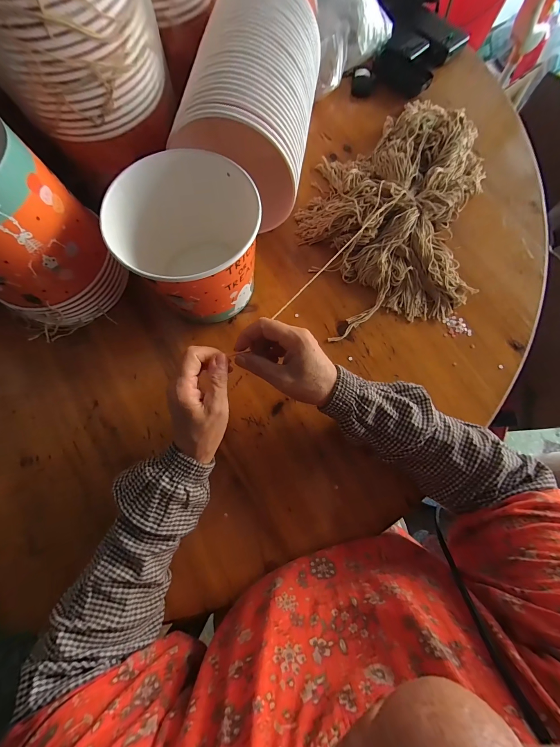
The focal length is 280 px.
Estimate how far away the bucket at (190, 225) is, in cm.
35.7
